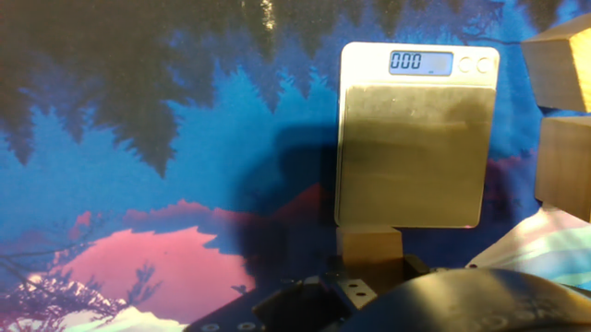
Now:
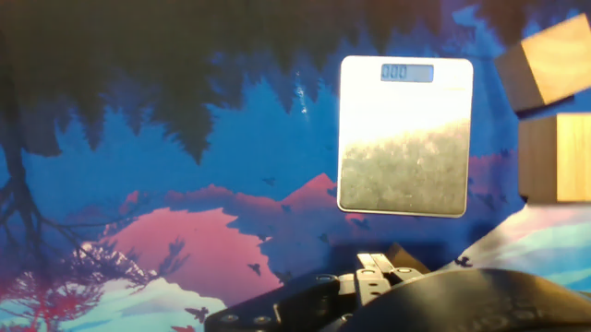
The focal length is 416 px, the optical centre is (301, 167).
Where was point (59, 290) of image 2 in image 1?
[11, 327]
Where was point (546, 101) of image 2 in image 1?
[589, 109]
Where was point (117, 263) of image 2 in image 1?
[76, 294]
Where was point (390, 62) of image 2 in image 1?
[401, 48]
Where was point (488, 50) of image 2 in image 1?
[516, 32]
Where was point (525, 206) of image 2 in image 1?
[540, 209]
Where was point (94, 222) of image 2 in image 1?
[40, 250]
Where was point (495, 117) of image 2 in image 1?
[517, 112]
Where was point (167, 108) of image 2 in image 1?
[116, 108]
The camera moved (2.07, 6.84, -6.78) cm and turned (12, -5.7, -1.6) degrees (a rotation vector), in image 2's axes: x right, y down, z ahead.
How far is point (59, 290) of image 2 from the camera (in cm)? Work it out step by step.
Same point in image 1: (11, 327)
Lens distortion: small
Corrected for the turn = (11, 327) rotated by (-12, 5.7, 1.6) degrees = (37, 414)
Disparity in y = 414 - 290 = 124 px
Pixels from centre = 414 - 167 = 247 px
Depth = (focal length * move down - pixels from centre * move ahead) / disparity = (416 * 6.84 - 247 * (-6.78)) / 124 = (2845.44 - (-1674.66)) / 124 = 4520.1 / 124 = 36.5 cm
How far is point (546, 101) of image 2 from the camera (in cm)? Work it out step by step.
Same point in image 1: (589, 109)
Lens distortion: small
Corrected for the turn = (589, 109) rotated by (-12, 5.7, 1.6) degrees = (654, 205)
Disparity in x = 654 - 546 = 108 px
Pixels from centre = 654 - 301 = 353 px
Depth = (focal length * move right - pixels from centre * move ahead) / disparity = (416 * 2.07 - 353 * (-6.78)) / 108 = (861.12 - (-2393.34)) / 108 = 3254.46 / 108 = 30.1 cm
